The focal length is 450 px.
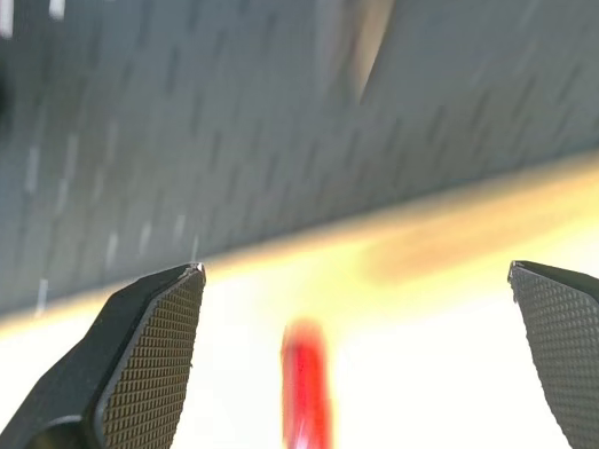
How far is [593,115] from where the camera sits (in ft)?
1.01

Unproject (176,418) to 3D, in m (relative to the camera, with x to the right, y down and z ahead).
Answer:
(-0.022, 0.035, 0.081)

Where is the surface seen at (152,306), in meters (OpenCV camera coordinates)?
(-0.024, 0.014, 0.076)

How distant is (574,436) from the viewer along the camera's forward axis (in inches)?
2.97

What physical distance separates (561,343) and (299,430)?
7.25 inches

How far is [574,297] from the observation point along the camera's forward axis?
7.5 centimetres

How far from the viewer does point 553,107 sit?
0.30m

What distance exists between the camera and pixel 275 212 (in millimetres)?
340

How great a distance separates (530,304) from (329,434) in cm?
17.1

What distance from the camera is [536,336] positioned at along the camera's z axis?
0.293ft

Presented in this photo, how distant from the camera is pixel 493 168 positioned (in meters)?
0.32

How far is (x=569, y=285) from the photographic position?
0.08 metres

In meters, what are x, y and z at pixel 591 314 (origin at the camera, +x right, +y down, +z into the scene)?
(0.048, 0.015, 0.070)

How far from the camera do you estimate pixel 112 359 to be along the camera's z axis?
0.06 metres
